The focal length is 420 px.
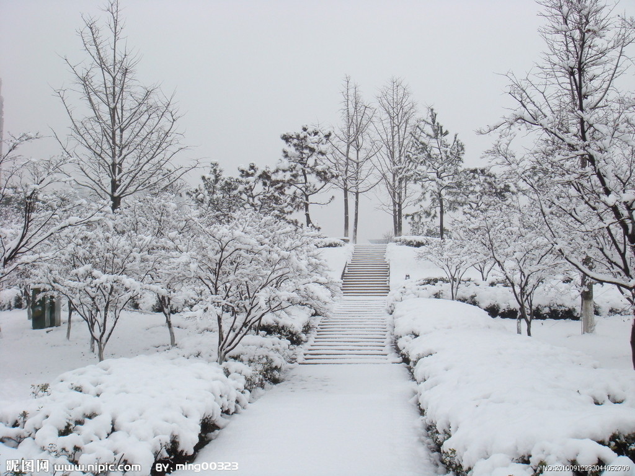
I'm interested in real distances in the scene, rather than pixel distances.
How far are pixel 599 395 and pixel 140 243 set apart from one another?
35.1 ft

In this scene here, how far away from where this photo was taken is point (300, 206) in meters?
29.9

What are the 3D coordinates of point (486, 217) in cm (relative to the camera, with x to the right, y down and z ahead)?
(532, -65, 1321)

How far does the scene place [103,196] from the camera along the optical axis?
14.5 metres

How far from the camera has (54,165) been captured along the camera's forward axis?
31.6 ft

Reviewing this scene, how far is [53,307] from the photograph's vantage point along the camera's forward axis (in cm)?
1670

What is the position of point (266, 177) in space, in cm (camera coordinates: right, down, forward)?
(-361, -426, 2955)

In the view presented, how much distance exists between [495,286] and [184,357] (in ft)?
49.7

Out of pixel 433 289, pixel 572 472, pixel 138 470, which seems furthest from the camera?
pixel 433 289

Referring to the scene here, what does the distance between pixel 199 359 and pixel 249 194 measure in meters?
20.8

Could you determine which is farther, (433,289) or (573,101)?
(433,289)

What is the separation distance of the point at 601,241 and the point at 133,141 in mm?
13839

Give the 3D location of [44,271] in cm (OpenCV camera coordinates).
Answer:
(-719, 87, 1105)

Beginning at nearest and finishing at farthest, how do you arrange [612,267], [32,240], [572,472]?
[572,472], [612,267], [32,240]

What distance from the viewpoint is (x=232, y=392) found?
7535mm

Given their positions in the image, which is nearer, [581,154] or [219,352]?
[581,154]

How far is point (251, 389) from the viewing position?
29.9 feet

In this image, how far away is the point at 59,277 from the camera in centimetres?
1106

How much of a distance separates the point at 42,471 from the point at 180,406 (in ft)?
6.37

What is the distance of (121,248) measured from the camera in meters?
10.8

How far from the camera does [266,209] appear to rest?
28.8m

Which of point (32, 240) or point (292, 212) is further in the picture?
point (292, 212)

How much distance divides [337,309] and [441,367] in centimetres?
1122
